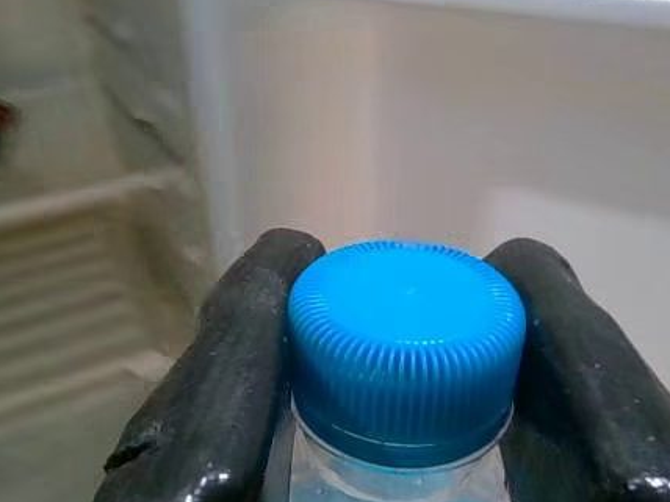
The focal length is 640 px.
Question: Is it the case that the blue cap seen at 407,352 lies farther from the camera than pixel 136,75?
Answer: no

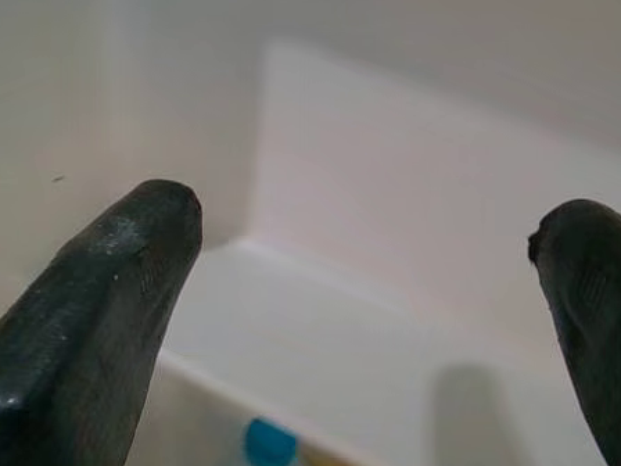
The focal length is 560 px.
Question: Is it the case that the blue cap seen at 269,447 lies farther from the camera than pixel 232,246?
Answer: yes

